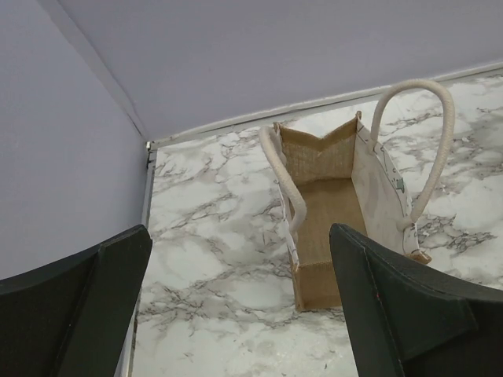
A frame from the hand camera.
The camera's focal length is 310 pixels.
Compared with the jaws, is the canvas bag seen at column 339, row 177 on the left or the right?
right
Depth of the canvas bag from the viewer?
51.7 cm
